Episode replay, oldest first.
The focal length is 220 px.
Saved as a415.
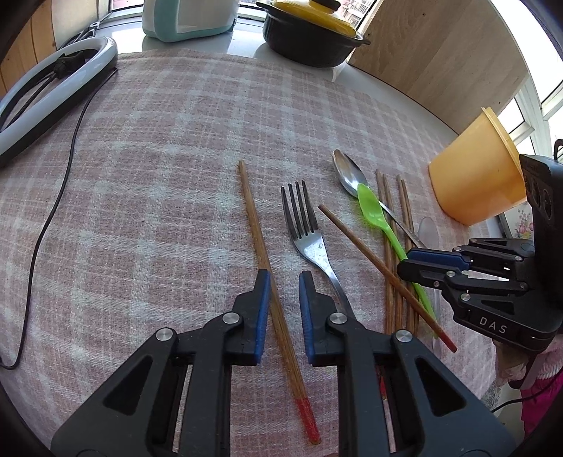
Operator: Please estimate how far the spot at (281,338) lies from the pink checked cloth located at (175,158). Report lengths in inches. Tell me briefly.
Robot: I get 5.7 inches.
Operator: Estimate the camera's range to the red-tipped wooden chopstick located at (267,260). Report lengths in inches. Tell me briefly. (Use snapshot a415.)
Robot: Estimated at 5.4 inches.
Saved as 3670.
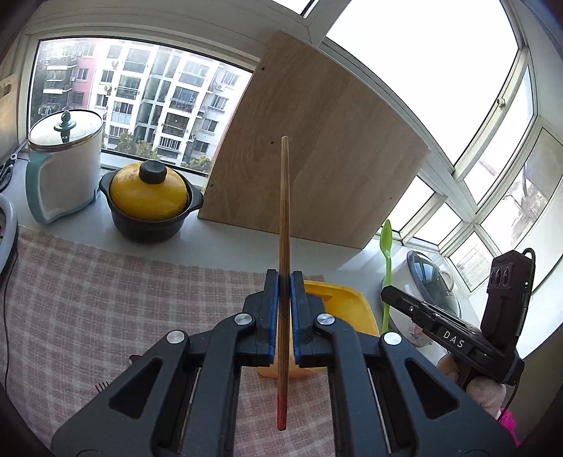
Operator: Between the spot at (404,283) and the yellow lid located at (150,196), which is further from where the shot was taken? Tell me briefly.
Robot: The spot at (404,283).
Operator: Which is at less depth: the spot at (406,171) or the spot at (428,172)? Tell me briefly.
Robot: The closer one is the spot at (406,171).
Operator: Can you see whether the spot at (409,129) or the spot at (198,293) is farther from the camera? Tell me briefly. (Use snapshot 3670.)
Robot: The spot at (409,129) is more distant.
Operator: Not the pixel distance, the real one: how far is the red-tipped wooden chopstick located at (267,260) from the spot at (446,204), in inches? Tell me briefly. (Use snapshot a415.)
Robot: My estimate is 9.9 inches.
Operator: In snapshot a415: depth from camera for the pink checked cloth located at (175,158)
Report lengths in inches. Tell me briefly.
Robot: Roughly 5.7 inches from the viewpoint.
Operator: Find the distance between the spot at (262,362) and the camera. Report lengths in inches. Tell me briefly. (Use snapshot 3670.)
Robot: 2.4 inches from the camera.
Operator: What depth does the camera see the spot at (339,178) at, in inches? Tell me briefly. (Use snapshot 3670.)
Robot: It's roughly 19.7 inches from the lens.
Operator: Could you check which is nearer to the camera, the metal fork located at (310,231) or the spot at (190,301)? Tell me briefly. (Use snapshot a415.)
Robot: Pretty sure it's the spot at (190,301).
